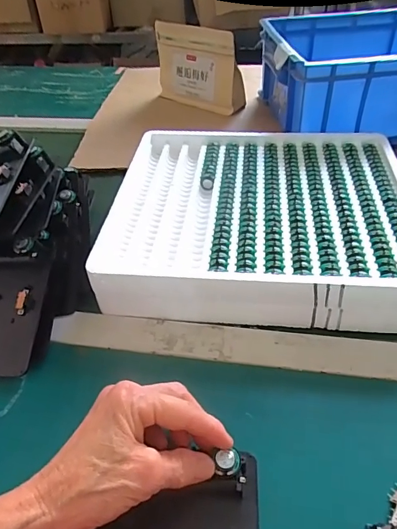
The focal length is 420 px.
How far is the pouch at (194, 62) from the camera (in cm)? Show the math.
Edges: (201, 26), (201, 109)
True size ≈ 14.4 cm
Size in pixels = 109 − 26 = 83 px
Distance = focal length × true size / size in pixels = 420 × 14.4 / 83 = 72.9 cm
